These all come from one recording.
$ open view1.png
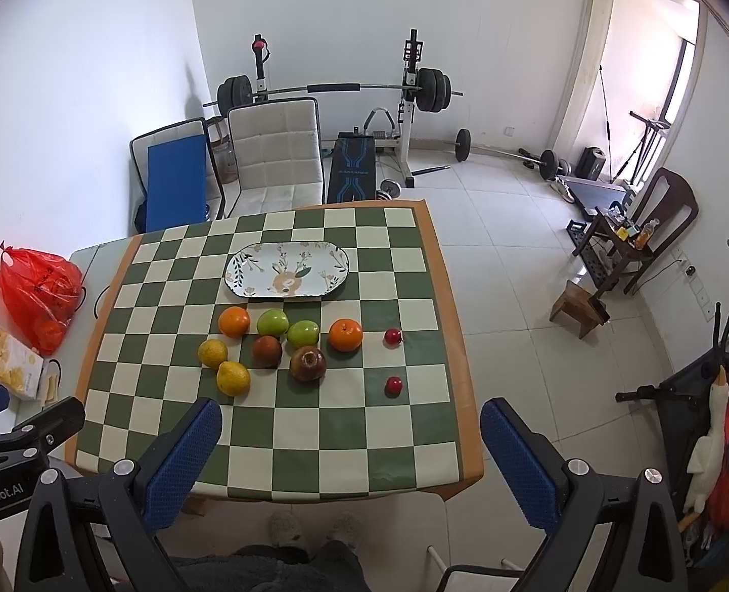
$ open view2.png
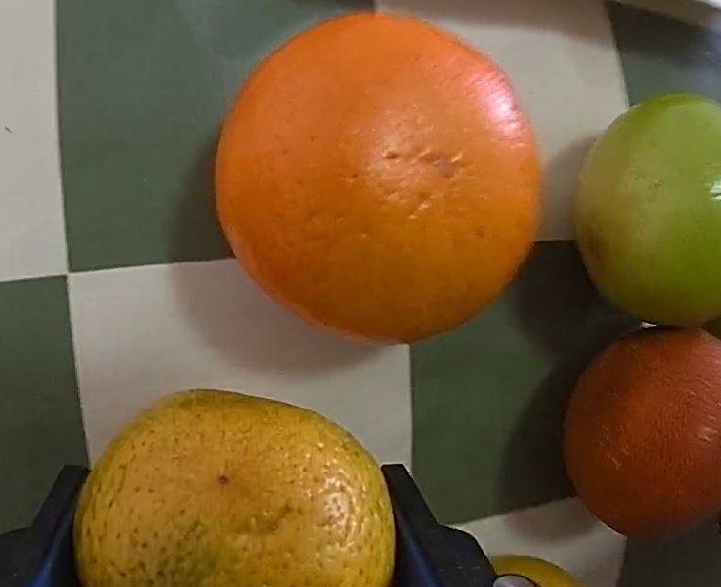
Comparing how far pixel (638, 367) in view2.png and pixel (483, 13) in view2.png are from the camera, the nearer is pixel (638, 367) in view2.png.
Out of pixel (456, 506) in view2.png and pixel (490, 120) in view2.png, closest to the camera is pixel (490, 120) in view2.png.
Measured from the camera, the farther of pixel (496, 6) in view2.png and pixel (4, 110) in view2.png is pixel (496, 6) in view2.png.
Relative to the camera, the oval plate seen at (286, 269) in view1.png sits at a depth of 683 mm.
